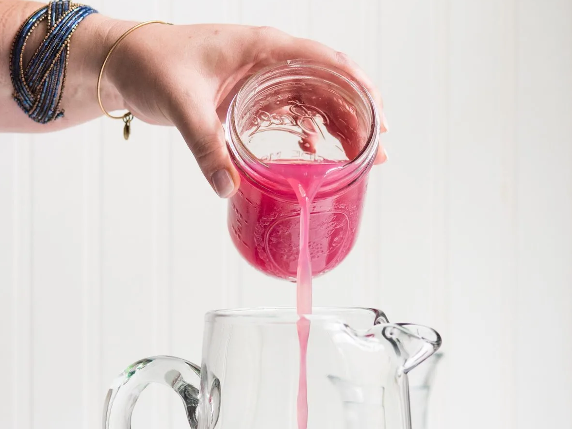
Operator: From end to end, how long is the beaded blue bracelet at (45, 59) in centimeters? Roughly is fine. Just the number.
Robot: 7
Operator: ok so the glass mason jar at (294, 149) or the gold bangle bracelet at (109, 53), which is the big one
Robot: glass mason jar
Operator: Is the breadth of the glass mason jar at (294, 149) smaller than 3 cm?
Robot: No
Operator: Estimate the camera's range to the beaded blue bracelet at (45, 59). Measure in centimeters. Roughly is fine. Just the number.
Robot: 91
